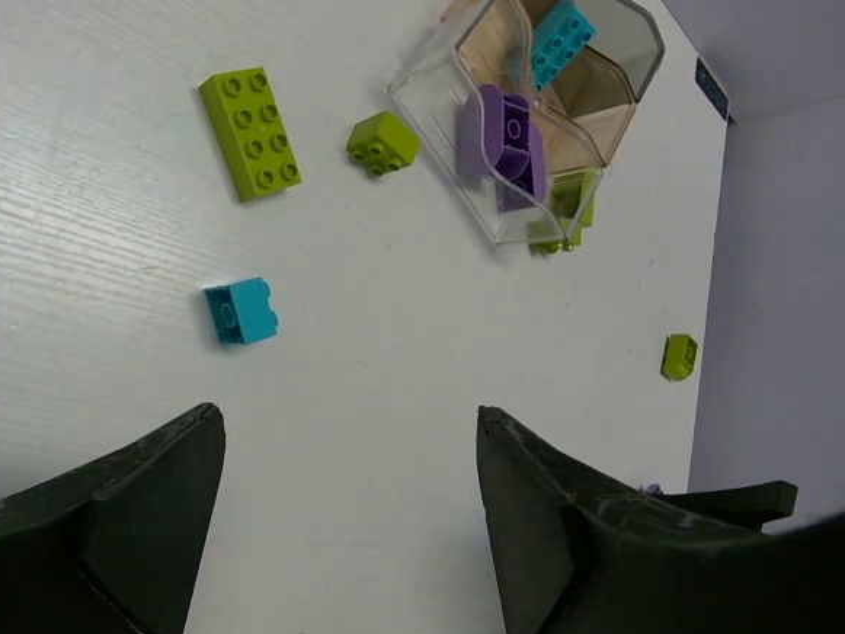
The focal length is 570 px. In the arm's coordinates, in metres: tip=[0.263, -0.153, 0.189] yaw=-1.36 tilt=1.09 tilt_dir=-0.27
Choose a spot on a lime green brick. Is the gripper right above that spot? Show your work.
Lime green brick: at (239, 101)
Going straight down, the gripper lands at: (122, 393)
Offset right in the picture ~ 0.047 m
Offset up in the picture ~ 0.153 m
Picture right, in the arm's axes = (cos(yaw), sin(yaw)) = (cos(-1.36), sin(-1.36)) = (0.209, -0.978)
Picture up, in the arm's axes = (-sin(yaw), cos(yaw)) = (0.978, 0.209)
Move = offset right * picture right + offset up * picture up = 0.047 * (0.209, -0.978) + 0.153 * (0.978, 0.209) = (0.159, -0.014) m
New position = tip + move = (0.263, -0.153) + (0.159, -0.014) = (0.422, -0.167) m
Length of the move = sqrt(0.159**2 + (-0.014)**2) = 0.160 m
Lined up (within 0.02 m)? 0.160 >= 0.02, so no
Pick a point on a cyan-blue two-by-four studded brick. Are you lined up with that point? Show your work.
Cyan-blue two-by-four studded brick: at (245, 319)
Going straight down, the gripper lands at: (122, 393)
Offset right in the picture ~ 0.048 m
Offset up in the picture ~ 0.038 m
Picture right, in the arm's axes = (cos(yaw), sin(yaw)) = (cos(-1.36), sin(-1.36)) = (0.209, -0.978)
Picture up, in the arm's axes = (-sin(yaw), cos(yaw)) = (0.978, 0.209)
Move = offset right * picture right + offset up * picture up = 0.048 * (0.209, -0.978) + 0.038 * (0.978, 0.209) = (0.047, -0.039) m
New position = tip + move = (0.263, -0.153) + (0.047, -0.039) = (0.310, -0.192) m
Length of the move = sqrt(0.047**2 + (-0.039)**2) = 0.061 m
Lined up (within 0.02 m)? 0.061 >= 0.02, so no
